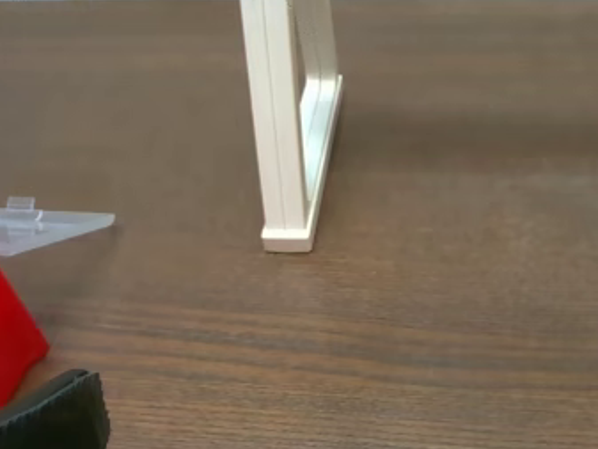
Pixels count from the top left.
Of the point at (210,157) and the point at (393,393), the one nearer the lens is the point at (393,393).
Comparing the point at (93,110) with the point at (261,54), the object at greater depth is the point at (93,110).
The image puts the point at (128,151) at a depth of 40.4 centimeters.
